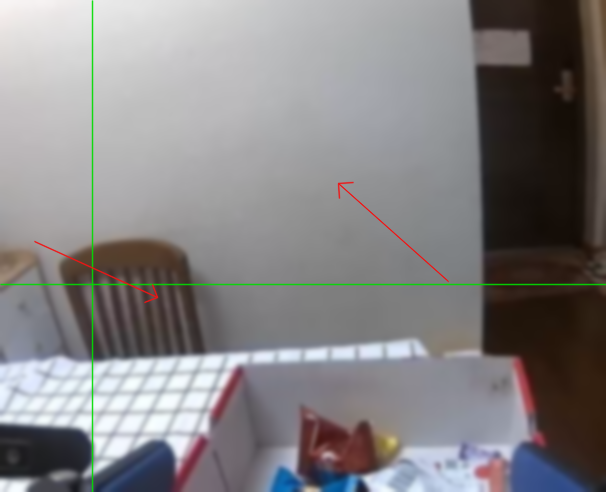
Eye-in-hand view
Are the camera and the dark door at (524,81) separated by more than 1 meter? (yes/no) Yes.
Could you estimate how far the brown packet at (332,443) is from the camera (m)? 0.45 meters.
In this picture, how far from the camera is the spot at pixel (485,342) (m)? 2.12 meters.
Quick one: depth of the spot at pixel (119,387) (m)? 0.71 meters.
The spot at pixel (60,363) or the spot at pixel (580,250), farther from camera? The spot at pixel (580,250).
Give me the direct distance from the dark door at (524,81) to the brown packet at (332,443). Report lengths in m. 2.81 meters.
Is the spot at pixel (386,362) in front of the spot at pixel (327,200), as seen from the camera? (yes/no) Yes.
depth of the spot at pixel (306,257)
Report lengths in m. 1.41 meters.
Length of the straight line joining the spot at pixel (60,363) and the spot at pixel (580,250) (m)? 2.96 meters.
